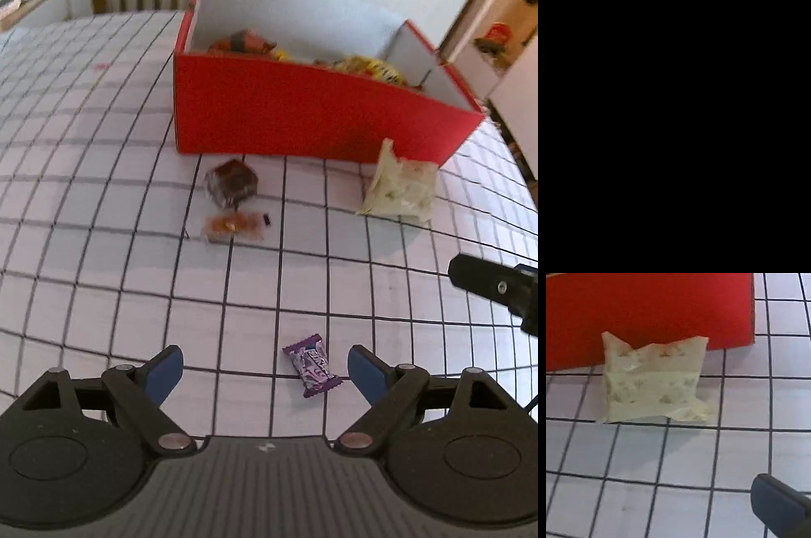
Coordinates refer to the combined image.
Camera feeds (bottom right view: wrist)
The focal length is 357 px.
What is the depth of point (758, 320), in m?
0.305
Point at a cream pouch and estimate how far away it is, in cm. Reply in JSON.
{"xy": [653, 379], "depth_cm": 24.1}
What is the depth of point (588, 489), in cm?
24.9
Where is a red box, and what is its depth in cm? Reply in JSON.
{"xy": [598, 312], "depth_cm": 25.6}
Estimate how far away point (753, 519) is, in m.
0.209
